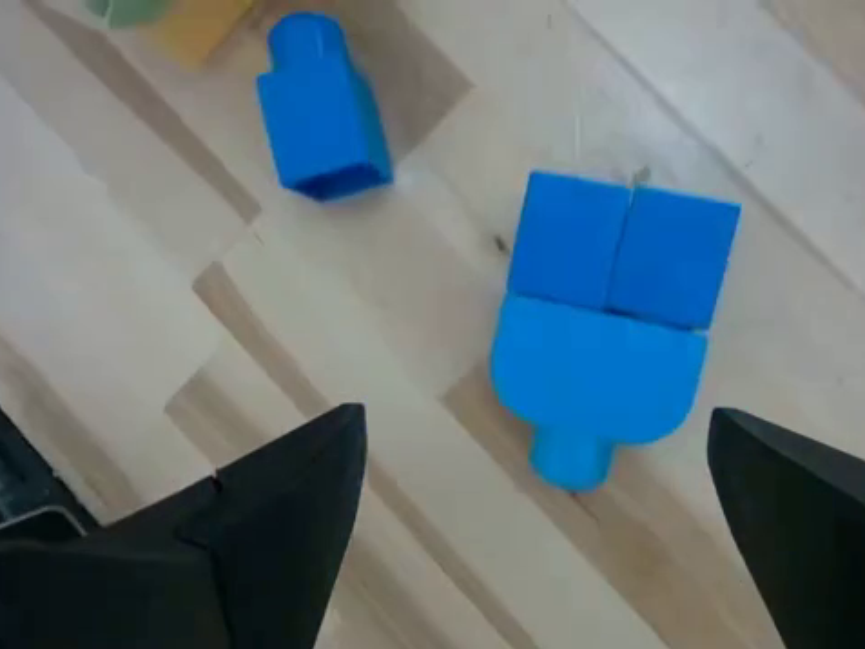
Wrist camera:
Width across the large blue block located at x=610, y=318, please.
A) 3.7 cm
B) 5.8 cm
B)
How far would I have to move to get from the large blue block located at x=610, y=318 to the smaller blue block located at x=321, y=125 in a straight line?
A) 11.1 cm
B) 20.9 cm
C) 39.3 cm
A)
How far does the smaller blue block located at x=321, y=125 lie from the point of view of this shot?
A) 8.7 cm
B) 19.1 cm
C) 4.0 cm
B)
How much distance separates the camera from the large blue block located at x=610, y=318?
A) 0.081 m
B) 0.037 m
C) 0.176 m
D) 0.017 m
C)
